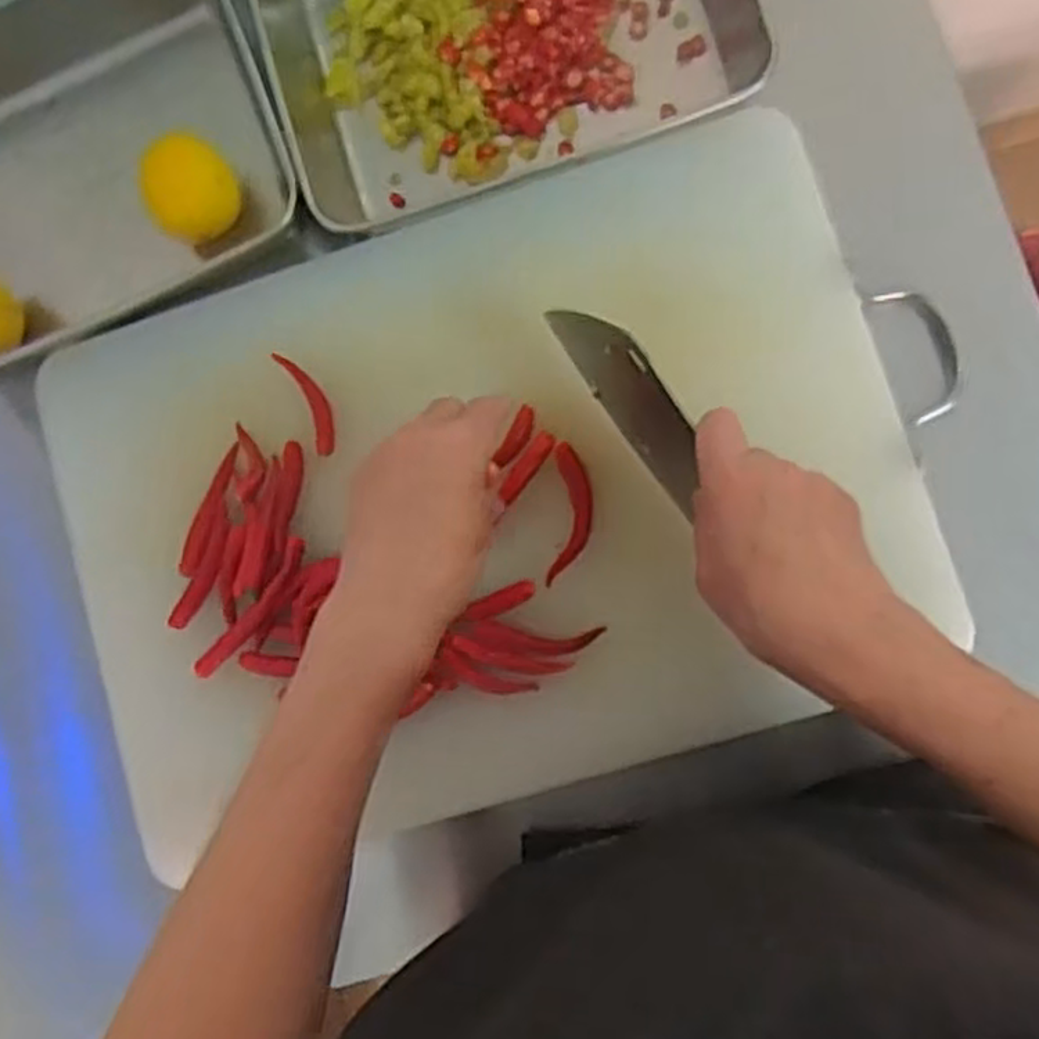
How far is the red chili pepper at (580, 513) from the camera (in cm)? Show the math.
Edge pixels: (558, 442), (550, 585)
Physical span ≈ 7.6 cm
Apparent span = sqrt((558 - 550)^2 + (585 - 442)^2) = 143 px
Focal length ≈ 970 px
Depth = focal length * physical span / apparent span = 970 * 7.6 / 143 = 51.6 cm
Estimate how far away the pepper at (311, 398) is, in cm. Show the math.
Edge pixels: (279, 354), (327, 456)
Physical span ≈ 6.2 cm
Apparent span = sqrt((327 - 279)^2 + (456 - 354)^2) = 113 px
Depth = focal length * physical span / apparent span = 970 * 6.2 / 113 = 53.2 cm
